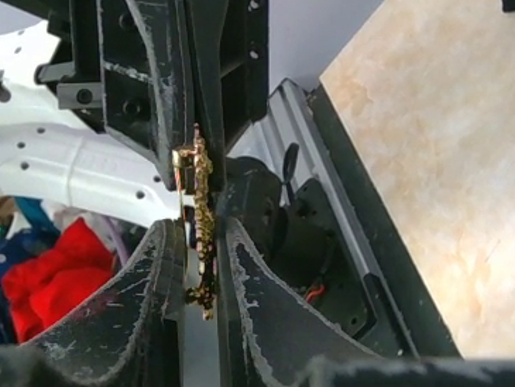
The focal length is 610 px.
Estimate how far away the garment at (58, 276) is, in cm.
73.6
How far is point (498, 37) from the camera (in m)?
0.525
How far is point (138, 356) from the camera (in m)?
0.069
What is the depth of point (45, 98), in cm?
37.0
